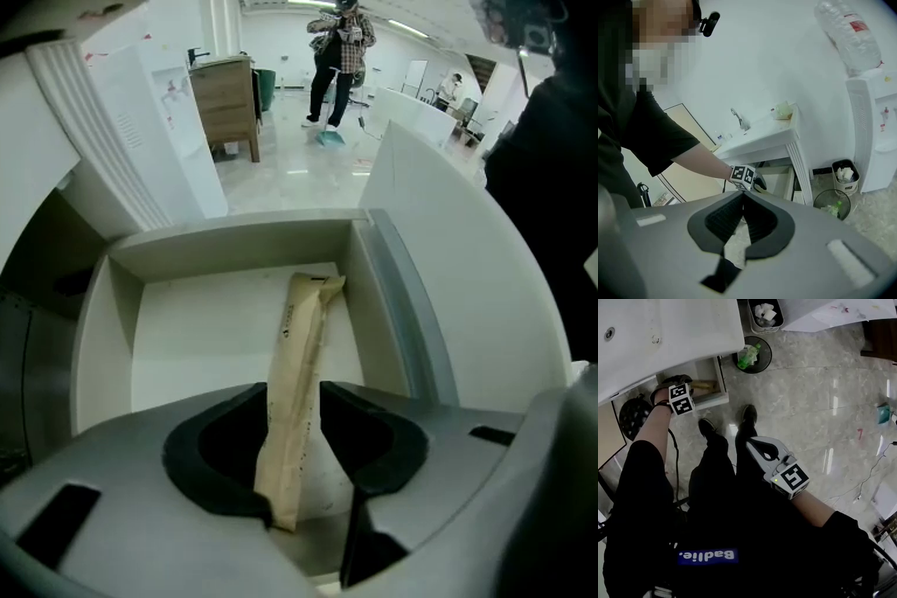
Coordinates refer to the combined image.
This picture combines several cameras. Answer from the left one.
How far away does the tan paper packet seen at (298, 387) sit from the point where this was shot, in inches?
The depth is 5.0 in.

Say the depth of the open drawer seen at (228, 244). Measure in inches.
I'd say 5.3 in.

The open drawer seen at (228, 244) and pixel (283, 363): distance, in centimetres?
~10.6 cm

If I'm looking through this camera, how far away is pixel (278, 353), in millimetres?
It's about 139 mm away.

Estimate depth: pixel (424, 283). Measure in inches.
I'd say 3.4 in.

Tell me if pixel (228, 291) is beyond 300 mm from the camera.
no

